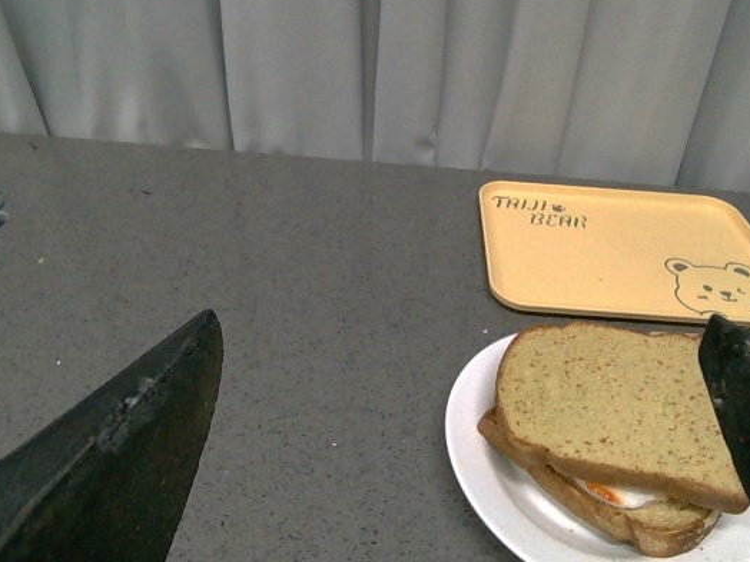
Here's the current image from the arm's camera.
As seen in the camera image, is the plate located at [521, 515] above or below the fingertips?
Below

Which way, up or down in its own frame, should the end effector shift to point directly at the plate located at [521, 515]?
Down

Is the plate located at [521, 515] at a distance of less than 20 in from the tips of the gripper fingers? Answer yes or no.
Yes

